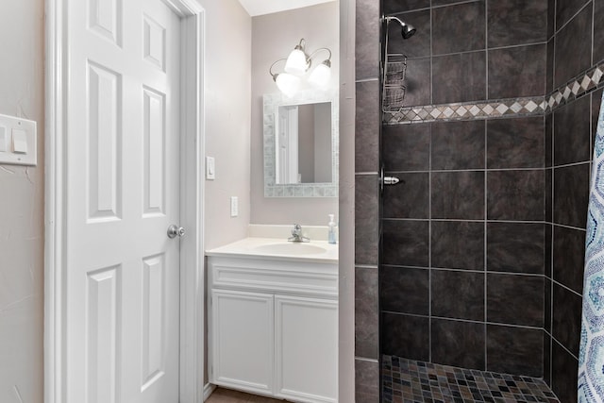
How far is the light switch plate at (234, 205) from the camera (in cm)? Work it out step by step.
Endpoints: (234, 196), (234, 217)
True span ≈ 13.1 cm
Span in pixels = 217 - 196 = 21 px
Focal length ≈ 320 px
Depth = focal length × true span / span in pixels = 320 × 13.1 / 21 = 199.6 cm
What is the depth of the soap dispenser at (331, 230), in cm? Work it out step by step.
Endpoints: (332, 214), (332, 244)
True span ≈ 18.3 cm
Span in pixels = 244 - 214 = 30 px
Depth = focal length × true span / span in pixels = 320 × 18.3 / 30 = 195.2 cm
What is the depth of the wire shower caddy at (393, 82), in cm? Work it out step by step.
Endpoints: (395, 53), (393, 111)
True span ≈ 32.2 cm
Span in pixels = √((395 - 393)² + (111 - 53)²) = 58 px
Depth = focal length × true span / span in pixels = 320 × 32.2 / 58 = 177.7 cm
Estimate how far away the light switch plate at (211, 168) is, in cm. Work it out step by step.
Endpoints: (210, 156), (210, 180)
True span ≈ 12.8 cm
Span in pixels = 180 - 156 = 24 px
Depth = focal length × true span / span in pixels = 320 × 12.8 / 24 = 170.7 cm
